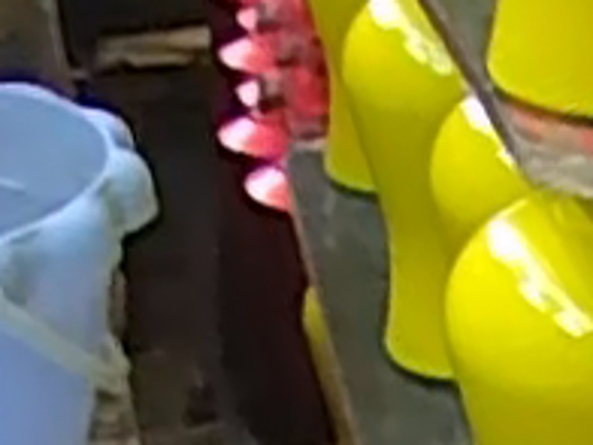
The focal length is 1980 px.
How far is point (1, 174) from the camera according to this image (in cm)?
68.1

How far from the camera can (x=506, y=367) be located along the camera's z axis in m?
0.582

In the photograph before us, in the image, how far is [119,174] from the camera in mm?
608

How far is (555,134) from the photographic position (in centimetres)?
51.5

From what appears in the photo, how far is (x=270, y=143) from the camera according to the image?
1.449m

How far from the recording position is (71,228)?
0.579 metres

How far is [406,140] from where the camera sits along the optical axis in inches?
32.04

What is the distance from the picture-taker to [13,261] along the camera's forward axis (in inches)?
22.18

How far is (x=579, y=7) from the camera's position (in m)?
0.603
